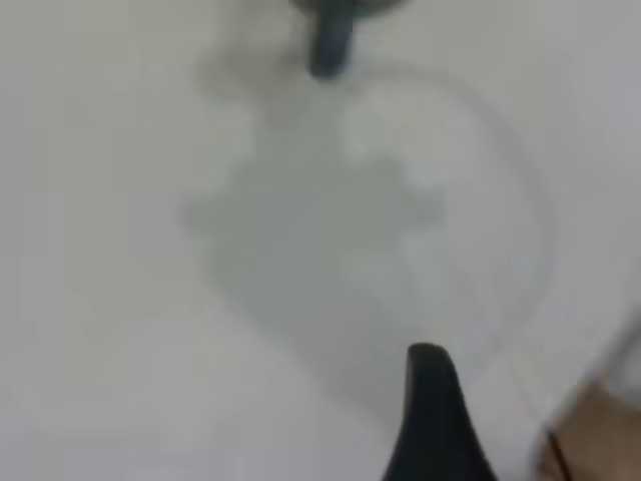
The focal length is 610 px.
camera depth of point [171, 131] = 375 mm
point [18, 177] z-depth = 377 mm
Euclidean point [582, 169]–point [111, 286] = 314 mm
3D distance between point [96, 448] and point [49, 390] = 53 mm
point [582, 169] depth estimate = 400 mm
